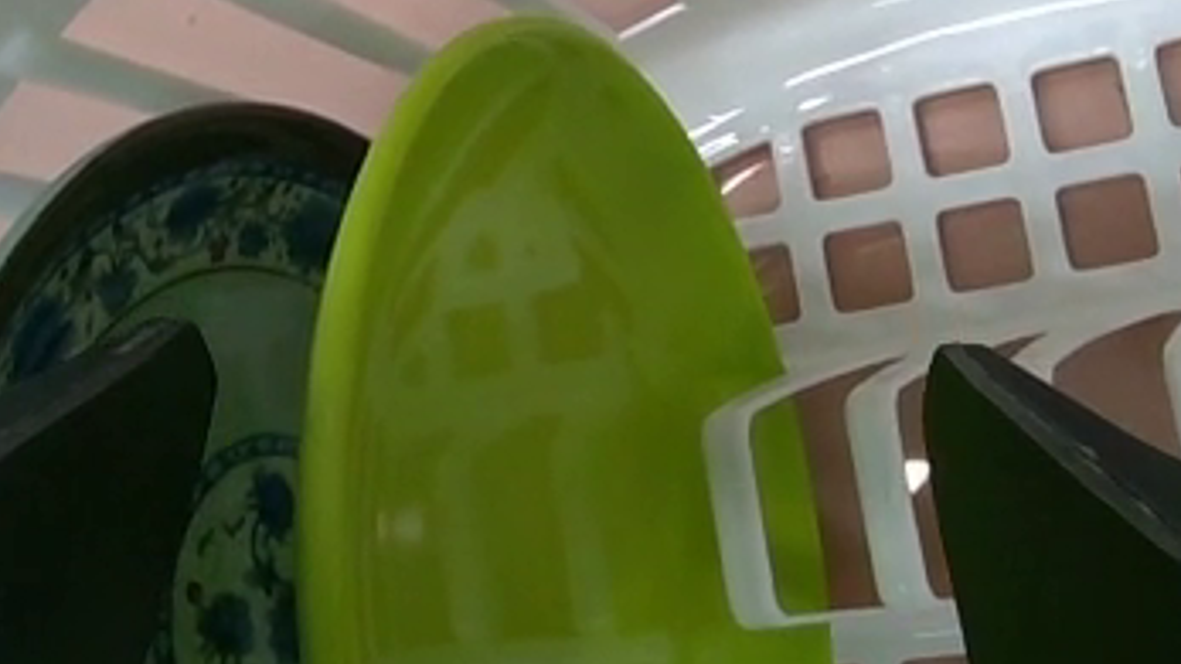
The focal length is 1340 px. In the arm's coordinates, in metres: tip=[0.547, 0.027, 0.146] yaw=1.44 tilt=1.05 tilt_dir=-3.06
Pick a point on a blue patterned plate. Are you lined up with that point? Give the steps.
Blue patterned plate: at (246, 618)
Where the gripper would land if it went straight down: (738, 375)
Offset right in the image ≈ -0.064 m
Offset up in the image ≈ -0.038 m
Image right, in the arm's axes = (cos(yaw), sin(yaw)) = (cos(1.44), sin(1.44)) = (0.130, 0.991)
Image up, in the arm's axes = (-sin(yaw), cos(yaw)) = (-0.991, 0.130)
Move = offset right × image right + offset up × image up = -0.064 × (0.130, 0.991) + (-0.038) × (-0.991, 0.130) = (0.029, -0.068) m
Goal = tip + move = (0.547, 0.027) + (0.029, -0.068) = (0.576, -0.041) m
Distance to move = √(0.029² + (-0.068)²) = 0.074 m
Lined up (within 0.02 m)? 0.074 ≥ 0.02, so no
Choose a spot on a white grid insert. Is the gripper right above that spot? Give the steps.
White grid insert: at (1158, 69)
Where the gripper would land if it went straight down: (738, 375)
Offset right in the image ≈ 0.068 m
Offset up in the image ≈ 0.055 m
Image right, in the arm's axes = (cos(yaw), sin(yaw)) = (cos(1.44), sin(1.44)) = (0.130, 0.991)
Image up, in the arm's axes = (-sin(yaw), cos(yaw)) = (-0.991, 0.130)
Move = offset right × image right + offset up × image up = 0.068 × (0.130, 0.991) + 0.055 × (-0.991, 0.130) = (-0.046, 0.075) m
Goal = tip + move = (0.547, 0.027) + (-0.046, 0.075) = (0.501, 0.102) m
Distance to move = √((-0.046)² + 0.075²) = 0.088 m
Lined up (within 0.02 m)? 0.088 ≥ 0.02, so no
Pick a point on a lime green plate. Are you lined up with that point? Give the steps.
Lime green plate: at (563, 543)
Where the gripper would land if it went straight down: (738, 375)
Offset right in the image ≈ -0.011 m
Offset up in the image ≈ -0.024 m
Image right, in the arm's axes = (cos(yaw), sin(yaw)) = (cos(1.44), sin(1.44)) = (0.130, 0.991)
Image up, in the arm's axes = (-sin(yaw), cos(yaw)) = (-0.991, 0.130)
Move = offset right × image right + offset up × image up = -0.011 × (0.130, 0.991) + (-0.024) × (-0.991, 0.130) = (0.022, -0.014) m
Goal = tip + move = (0.547, 0.027) + (0.022, -0.014) = (0.569, 0.013) m
Distance to move = √(0.022² + (-0.014)²) = 0.026 m
Lined up (within 0.02 m)? 0.026 ≥ 0.02, so no
